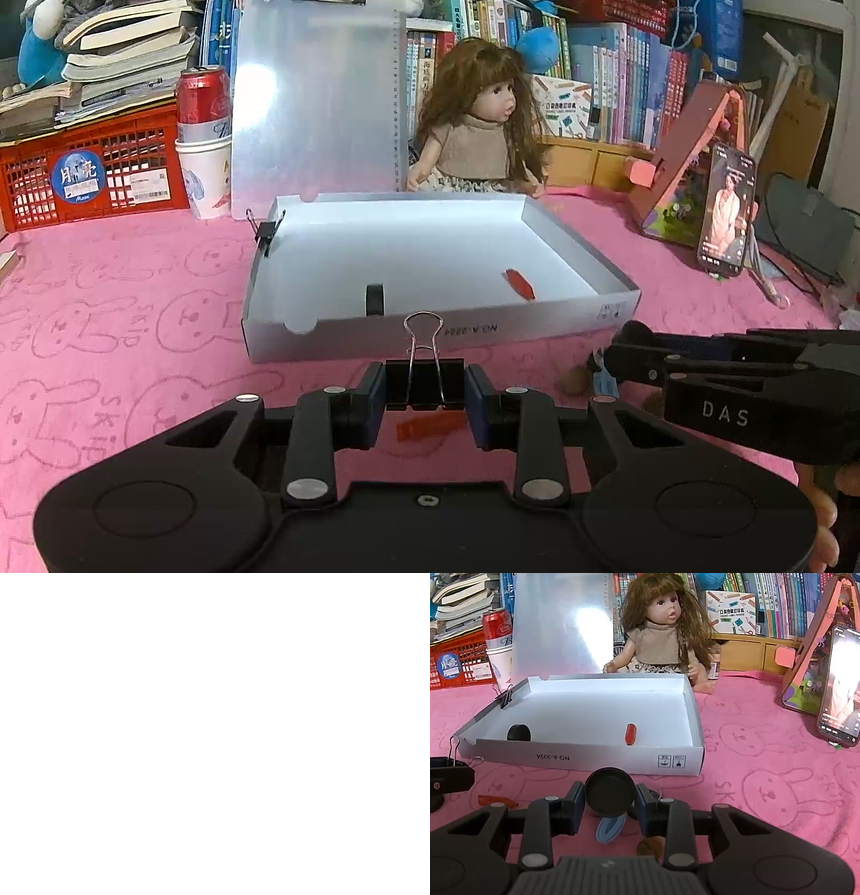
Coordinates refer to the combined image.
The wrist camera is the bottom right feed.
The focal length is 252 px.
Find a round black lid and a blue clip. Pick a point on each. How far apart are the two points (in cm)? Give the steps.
Round black lid: at (610, 792), depth ≈ 14.8 cm
Blue clip: at (610, 827), depth ≈ 18.4 cm
Difference in the image plane ≈ 3.9 cm
Depth difference = 18.4 - 14.8 = 3.6 cm
Straight-line distance = √(difference in the image plane² + depth difference²) = √(3.9² + 3.6²) = 5.3 cm
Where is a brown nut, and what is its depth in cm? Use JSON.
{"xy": [649, 847], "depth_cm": 16.3}
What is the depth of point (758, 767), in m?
0.240
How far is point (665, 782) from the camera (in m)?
0.239
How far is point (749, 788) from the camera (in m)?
0.215
